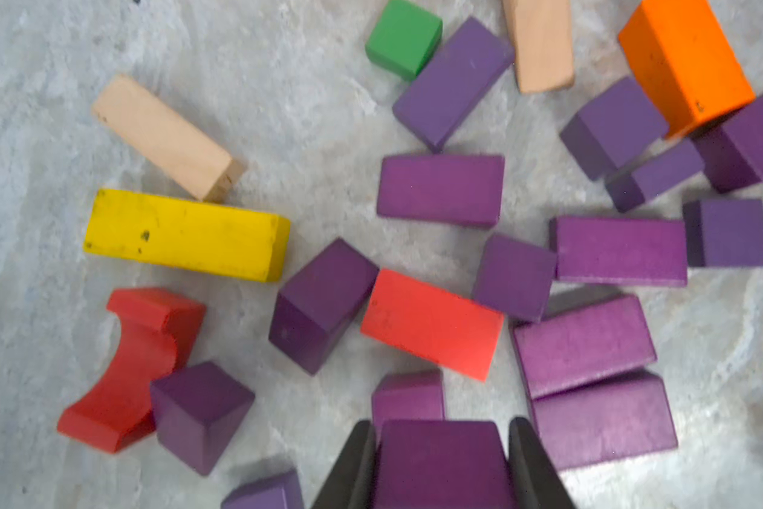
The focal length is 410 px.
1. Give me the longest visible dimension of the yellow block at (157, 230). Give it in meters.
Around 0.092 meters long.
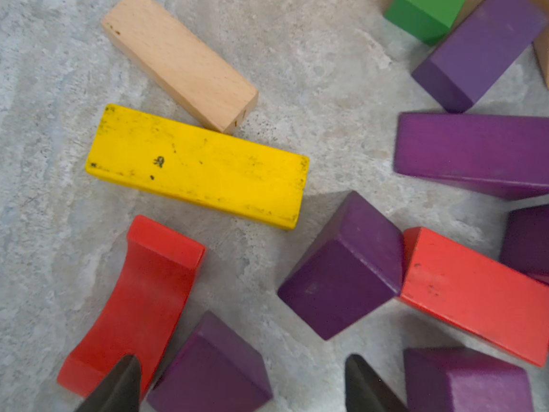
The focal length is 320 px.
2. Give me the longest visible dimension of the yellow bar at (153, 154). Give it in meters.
Around 0.088 meters long.
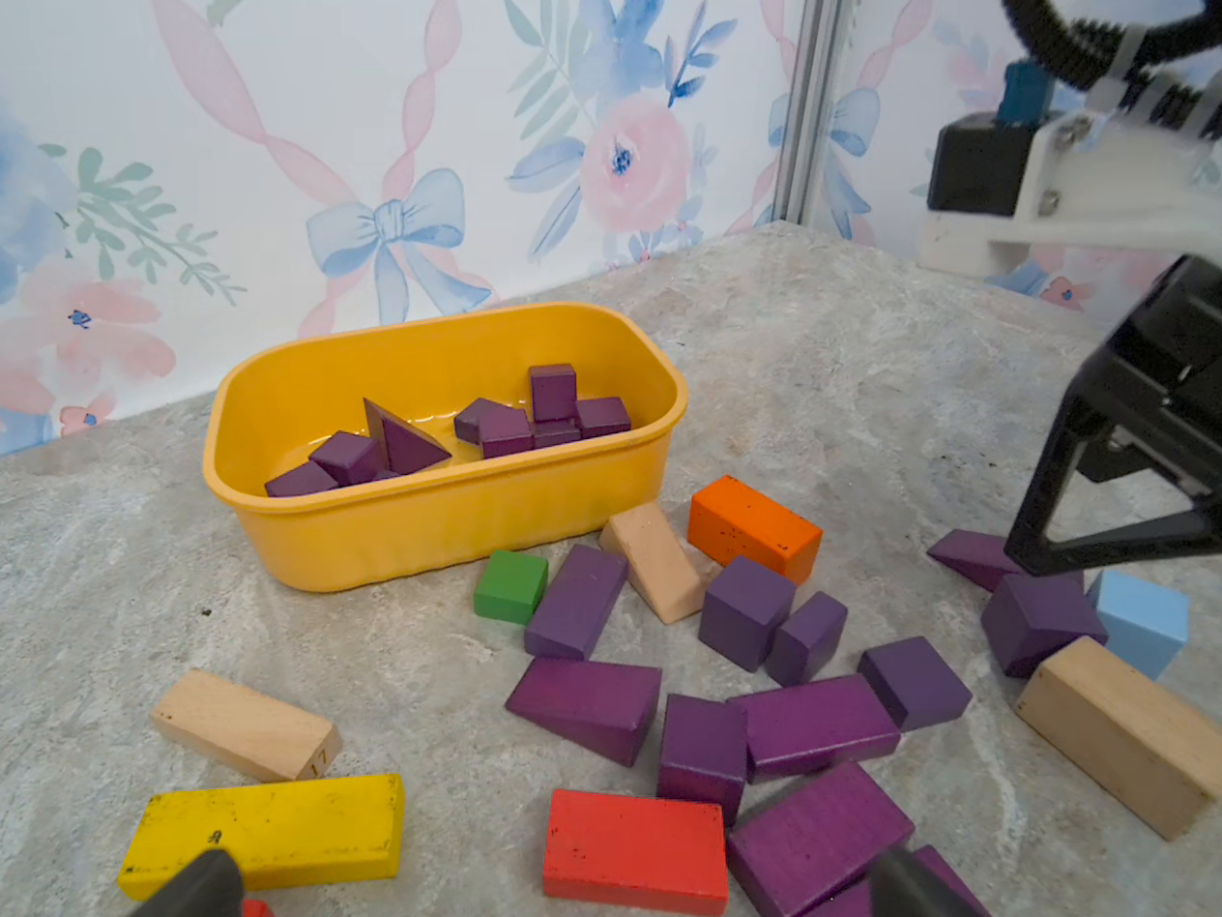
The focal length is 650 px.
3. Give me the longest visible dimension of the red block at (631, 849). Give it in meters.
Around 0.059 meters long.
